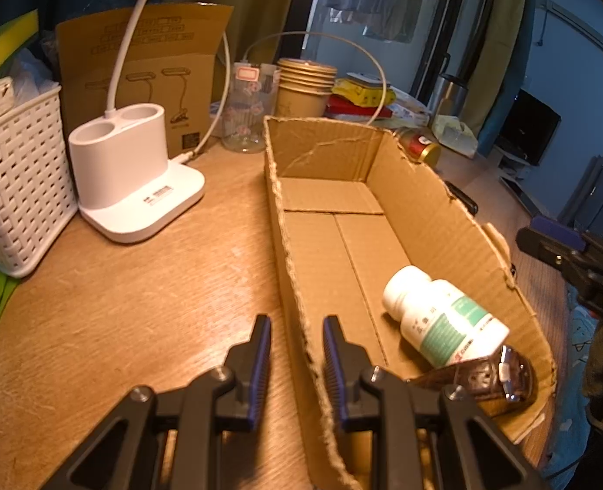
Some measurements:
camera to the brown-strap watch at pixel (x=487, y=375) distance pls
A rough figure will do. Reply in plain English.
It's about 0.08 m away.
Who is nearer to the camera, the open cardboard box at pixel (x=426, y=206) or the green label at pixel (x=444, y=316)? Reply in plain English.
The green label is closest.
If you measured straight from pixel (x=439, y=213) to the green label at pixel (x=444, y=316) with a ruler, what would you get? A rough figure will do. Reply in plain English.
I get 0.09 m.
which one closer to camera, pixel (x=379, y=285) or pixel (x=98, y=409)? Reply in plain English.
That would be pixel (x=98, y=409).
How much farther into the scene does pixel (x=199, y=321) lie than pixel (x=150, y=369)? A rough figure will do. Reply in plain English.
I'd say 0.03 m.
What's the 3D distance the open cardboard box at pixel (x=426, y=206) to the brown-strap watch at pixel (x=487, y=375)? A rough figure will do. Reply in plain English.
Roughly 0.14 m in a straight line.
For this image, determine the depth of pixel (x=439, y=213). A rough figure will do. Reply in plain English.
Roughly 0.18 m from the viewpoint.
